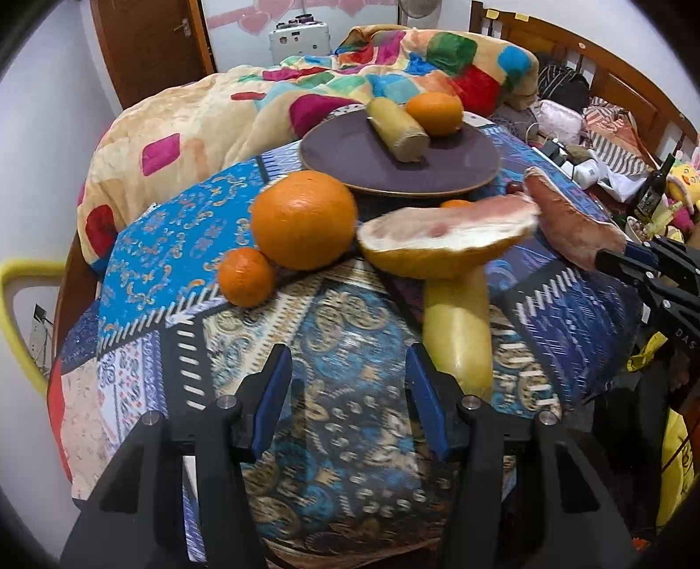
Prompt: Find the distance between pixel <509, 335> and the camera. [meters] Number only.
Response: 0.138

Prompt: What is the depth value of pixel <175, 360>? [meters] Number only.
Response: 0.147

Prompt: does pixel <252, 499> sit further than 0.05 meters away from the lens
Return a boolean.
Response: True

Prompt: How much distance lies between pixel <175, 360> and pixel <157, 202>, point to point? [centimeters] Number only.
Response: 40.0

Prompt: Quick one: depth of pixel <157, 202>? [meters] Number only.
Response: 0.392

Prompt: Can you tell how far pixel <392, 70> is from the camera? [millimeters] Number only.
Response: 544

